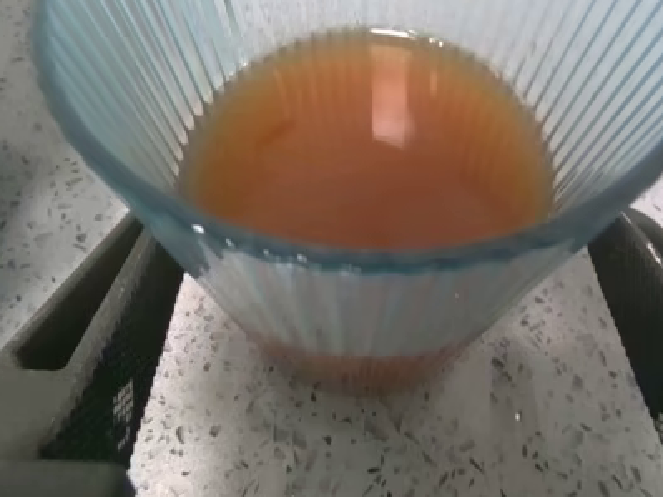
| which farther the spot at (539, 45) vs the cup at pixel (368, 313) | the spot at (539, 45) |
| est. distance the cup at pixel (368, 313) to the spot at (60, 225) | 14.3 cm |
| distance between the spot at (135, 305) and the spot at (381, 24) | 8.1 cm |
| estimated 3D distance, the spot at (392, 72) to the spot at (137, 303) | 7.4 cm |
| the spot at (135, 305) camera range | 9.3 cm |
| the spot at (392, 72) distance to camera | 12.1 cm |
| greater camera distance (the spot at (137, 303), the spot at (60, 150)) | the spot at (60, 150) |
